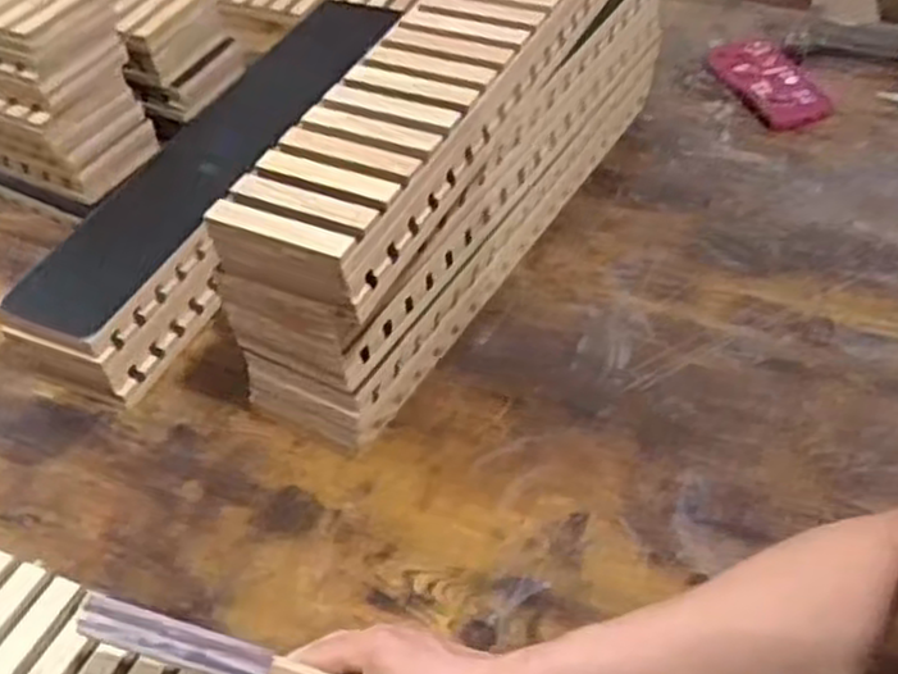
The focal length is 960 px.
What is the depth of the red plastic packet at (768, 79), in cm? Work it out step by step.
Opposite edges: (728, 43), (812, 123)
Actual size ≈ 13.1 cm
Apparent size = √((812 - 728)² + (123 - 43)²) = 116 px
Distance = focal length × actual size / apparent size = 960 × 13.1 / 116 = 108.4 cm
